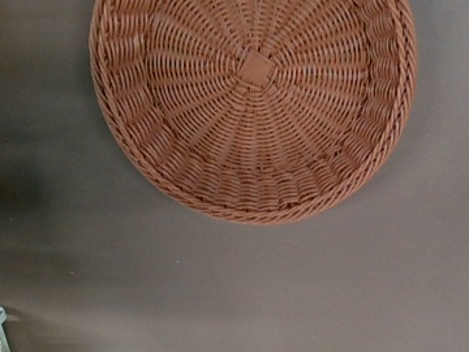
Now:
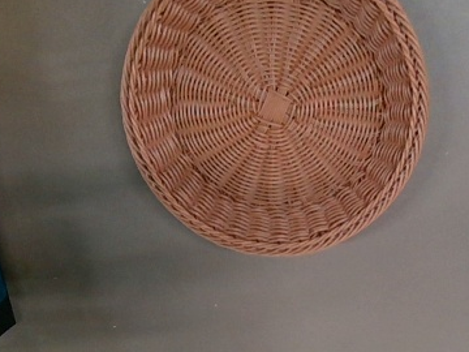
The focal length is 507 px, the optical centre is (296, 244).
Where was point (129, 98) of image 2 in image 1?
[99, 43]
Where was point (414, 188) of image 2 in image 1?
[390, 167]
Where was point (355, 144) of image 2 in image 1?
[335, 116]
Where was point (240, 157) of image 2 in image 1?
[214, 116]
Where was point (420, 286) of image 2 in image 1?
[383, 262]
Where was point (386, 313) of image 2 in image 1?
[347, 285]
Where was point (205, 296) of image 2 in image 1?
[167, 252]
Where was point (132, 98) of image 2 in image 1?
[102, 43]
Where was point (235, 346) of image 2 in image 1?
[194, 302]
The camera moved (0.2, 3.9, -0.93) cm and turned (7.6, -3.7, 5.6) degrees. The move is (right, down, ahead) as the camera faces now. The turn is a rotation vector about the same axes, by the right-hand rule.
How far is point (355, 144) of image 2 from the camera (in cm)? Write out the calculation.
Same point in image 1: (335, 116)
Lens distortion: small
With the camera's turn undone = (335, 116) rotated by (-7.6, 3.7, -5.6) degrees = (358, 180)
Shift in y = 180 − 144 = 36 px
Pixels from centre = 180 − 244 = -64 px
Depth = (focal length × move down − pixels from centre × move ahead) ÷ shift = (507 × 3.9 − (-64) × (-0.93)) ÷ 36 = (1977.3 − 59.52) ÷ 36 = 1917.78 ÷ 36 = 53.3 cm
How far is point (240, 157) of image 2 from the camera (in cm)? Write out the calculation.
Same point in image 1: (214, 116)
Lens distortion: small
With the camera's turn undone = (214, 116) rotated by (-7.6, 3.7, -5.6) degrees = (240, 193)
Shift in y = 193 − 157 = 36 px
Pixels from centre = 193 − 244 = -51 px
Depth = (focal length × move down − pixels from centre × move ahead) ÷ shift = (507 × 3.9 − (-51) × (-0.93)) ÷ 36 = (1977.3 − 47.43) ÷ 36 = 1929.87 ÷ 36 = 53.6 cm
